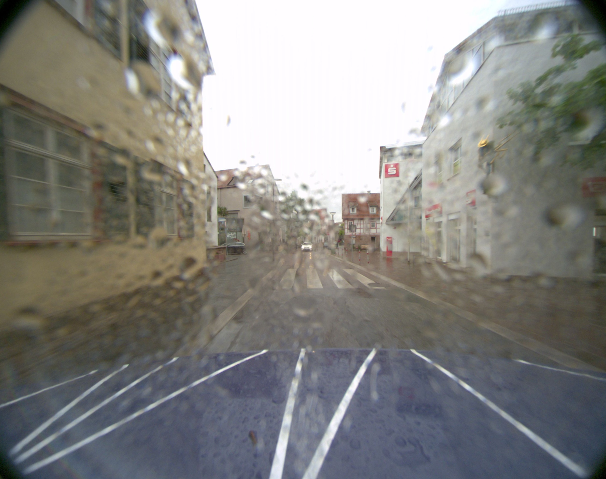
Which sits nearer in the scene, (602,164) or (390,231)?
(602,164)

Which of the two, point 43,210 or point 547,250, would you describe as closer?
point 43,210

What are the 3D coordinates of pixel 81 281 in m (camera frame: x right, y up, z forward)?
(-3.19, -0.57, 3.05)

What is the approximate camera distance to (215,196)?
32412 millimetres

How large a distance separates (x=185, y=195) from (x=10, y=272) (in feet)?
12.8

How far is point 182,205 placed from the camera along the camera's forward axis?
5711 millimetres

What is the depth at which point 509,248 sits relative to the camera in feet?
25.1

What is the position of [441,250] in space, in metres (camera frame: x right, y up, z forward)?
(8.74, -0.55, 13.49)

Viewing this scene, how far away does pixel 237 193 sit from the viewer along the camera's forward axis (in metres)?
37.7

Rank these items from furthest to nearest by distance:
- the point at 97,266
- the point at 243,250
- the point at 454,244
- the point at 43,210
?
the point at 243,250 → the point at 454,244 → the point at 97,266 → the point at 43,210

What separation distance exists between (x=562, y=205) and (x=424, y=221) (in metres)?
8.22

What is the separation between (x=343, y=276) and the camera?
33.6 ft

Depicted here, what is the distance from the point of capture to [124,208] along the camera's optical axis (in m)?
3.80

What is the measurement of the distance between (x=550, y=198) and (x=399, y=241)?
39.4 ft

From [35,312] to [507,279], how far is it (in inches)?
464

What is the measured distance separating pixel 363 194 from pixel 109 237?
41643 millimetres

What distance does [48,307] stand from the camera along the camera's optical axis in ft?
8.72

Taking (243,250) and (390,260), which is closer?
(390,260)

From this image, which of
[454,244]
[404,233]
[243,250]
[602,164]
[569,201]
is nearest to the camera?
[602,164]

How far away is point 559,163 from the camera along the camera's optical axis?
285 inches

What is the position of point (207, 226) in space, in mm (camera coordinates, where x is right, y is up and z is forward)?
(-14034, 2211, 30881)

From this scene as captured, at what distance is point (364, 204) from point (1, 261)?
40635 millimetres

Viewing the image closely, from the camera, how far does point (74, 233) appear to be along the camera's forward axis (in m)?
3.14
